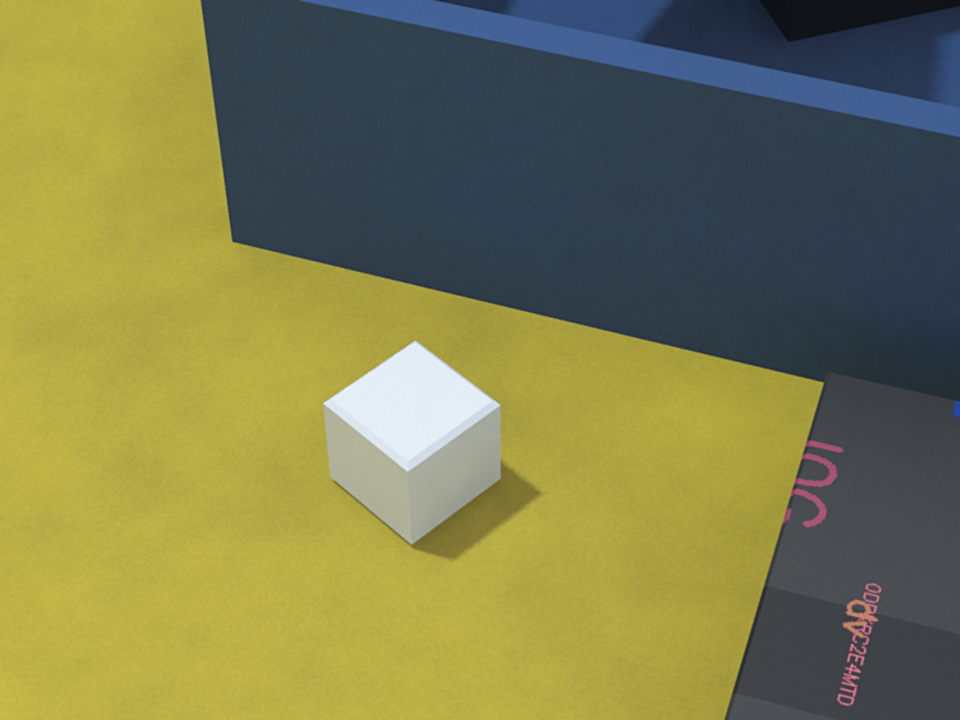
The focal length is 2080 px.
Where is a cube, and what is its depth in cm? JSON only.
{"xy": [413, 441], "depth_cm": 41.0}
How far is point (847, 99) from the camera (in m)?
0.404
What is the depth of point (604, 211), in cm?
44.1
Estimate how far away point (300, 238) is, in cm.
47.9
